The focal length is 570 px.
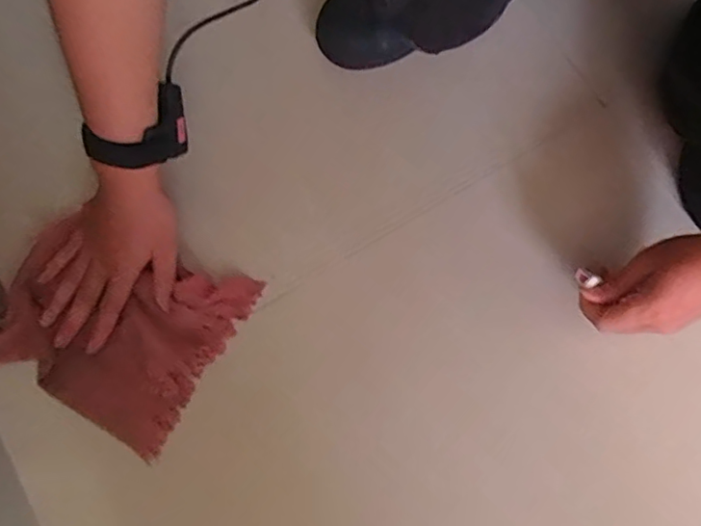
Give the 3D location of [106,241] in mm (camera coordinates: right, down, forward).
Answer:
(-234, -21, 557)

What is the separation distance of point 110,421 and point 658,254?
0.511 meters

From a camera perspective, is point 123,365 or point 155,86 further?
point 123,365

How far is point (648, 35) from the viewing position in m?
0.619

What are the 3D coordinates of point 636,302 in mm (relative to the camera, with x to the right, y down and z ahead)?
(237, 33, 471)

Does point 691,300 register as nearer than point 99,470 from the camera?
Yes

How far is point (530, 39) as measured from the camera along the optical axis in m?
0.632

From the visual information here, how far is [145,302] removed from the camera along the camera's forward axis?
56.0 centimetres

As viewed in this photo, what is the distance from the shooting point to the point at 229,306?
566mm

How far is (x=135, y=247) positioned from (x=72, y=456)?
0.222 metres

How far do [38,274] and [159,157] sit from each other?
7.09 inches

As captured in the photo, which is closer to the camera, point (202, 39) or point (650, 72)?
point (202, 39)

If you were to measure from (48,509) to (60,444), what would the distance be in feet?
0.202

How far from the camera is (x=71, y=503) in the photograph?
58.4 cm

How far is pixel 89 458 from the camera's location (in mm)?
590

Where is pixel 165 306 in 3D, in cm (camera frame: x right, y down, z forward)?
(-17.7, 4.2, 55.7)

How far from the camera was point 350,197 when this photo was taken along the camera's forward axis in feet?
1.984

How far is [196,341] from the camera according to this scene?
55.8 cm

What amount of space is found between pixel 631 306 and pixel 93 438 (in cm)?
52.5

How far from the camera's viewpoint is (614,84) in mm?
616

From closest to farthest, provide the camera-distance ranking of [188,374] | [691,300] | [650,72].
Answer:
[691,300] < [188,374] < [650,72]

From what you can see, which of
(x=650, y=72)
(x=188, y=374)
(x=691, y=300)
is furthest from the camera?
(x=650, y=72)

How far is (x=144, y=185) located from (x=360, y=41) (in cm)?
25.6
